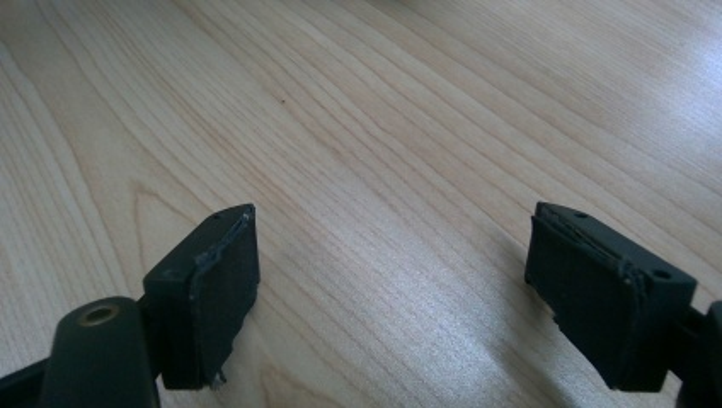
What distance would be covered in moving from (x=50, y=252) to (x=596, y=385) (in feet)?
0.50

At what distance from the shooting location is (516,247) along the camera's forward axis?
0.11 meters

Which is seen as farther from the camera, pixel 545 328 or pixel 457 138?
pixel 457 138

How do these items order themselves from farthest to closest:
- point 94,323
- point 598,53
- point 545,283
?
point 598,53, point 545,283, point 94,323

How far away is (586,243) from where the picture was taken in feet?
0.23

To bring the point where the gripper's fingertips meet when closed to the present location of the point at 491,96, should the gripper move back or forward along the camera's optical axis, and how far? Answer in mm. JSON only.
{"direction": "forward", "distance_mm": 24}

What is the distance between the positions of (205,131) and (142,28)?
71mm

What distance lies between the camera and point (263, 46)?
15.1 centimetres

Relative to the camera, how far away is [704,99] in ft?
0.44

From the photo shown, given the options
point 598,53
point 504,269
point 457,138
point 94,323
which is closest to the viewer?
point 94,323

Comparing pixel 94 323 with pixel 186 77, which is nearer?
pixel 94 323

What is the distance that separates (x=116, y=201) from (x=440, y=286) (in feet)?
0.34

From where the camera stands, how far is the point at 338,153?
0.407ft

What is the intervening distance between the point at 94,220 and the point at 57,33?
103mm

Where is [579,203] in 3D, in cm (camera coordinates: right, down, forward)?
(6.8, -0.1, 11.4)

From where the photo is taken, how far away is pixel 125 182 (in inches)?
4.71

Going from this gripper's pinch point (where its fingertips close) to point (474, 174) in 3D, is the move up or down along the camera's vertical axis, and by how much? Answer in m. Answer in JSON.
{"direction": "up", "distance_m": 0.018}

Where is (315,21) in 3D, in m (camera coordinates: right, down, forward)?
(-0.019, -0.080, 0.159)

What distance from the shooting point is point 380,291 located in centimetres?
10.1

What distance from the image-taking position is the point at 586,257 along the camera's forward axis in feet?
0.23

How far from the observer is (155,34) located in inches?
6.17

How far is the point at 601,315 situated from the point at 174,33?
179mm

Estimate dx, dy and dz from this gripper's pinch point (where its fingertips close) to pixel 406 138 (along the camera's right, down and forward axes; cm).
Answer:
(0.7, -3.1, 1.5)

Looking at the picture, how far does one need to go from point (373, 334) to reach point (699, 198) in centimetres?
11.0

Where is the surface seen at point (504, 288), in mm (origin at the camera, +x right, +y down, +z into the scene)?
(40, 23, 101)

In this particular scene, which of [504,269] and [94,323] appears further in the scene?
[504,269]

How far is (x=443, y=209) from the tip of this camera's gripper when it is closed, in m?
0.02
